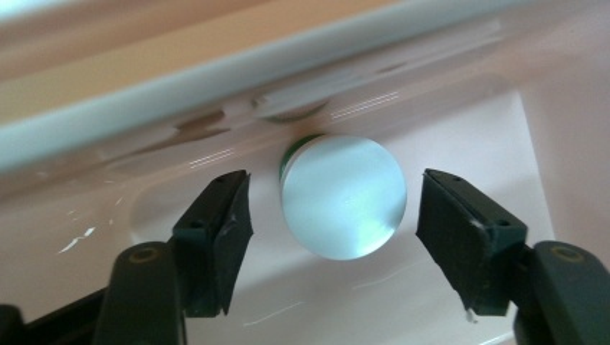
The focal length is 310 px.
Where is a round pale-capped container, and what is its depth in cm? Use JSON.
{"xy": [341, 196], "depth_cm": 9.8}
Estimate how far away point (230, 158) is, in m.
0.146
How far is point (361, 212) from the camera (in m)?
0.099
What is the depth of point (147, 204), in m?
0.144
